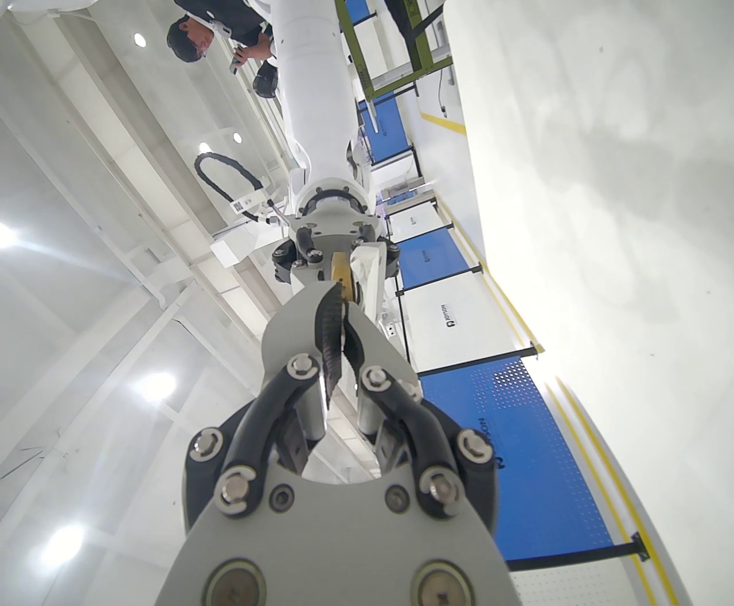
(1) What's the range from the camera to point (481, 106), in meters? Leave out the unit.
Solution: 0.456
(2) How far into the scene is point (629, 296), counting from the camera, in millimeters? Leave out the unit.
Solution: 247
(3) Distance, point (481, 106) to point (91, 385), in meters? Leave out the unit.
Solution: 3.267
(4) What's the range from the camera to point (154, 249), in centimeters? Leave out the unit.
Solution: 329.6
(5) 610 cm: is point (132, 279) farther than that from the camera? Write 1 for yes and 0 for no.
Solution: 0
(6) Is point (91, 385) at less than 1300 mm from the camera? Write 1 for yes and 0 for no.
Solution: 0
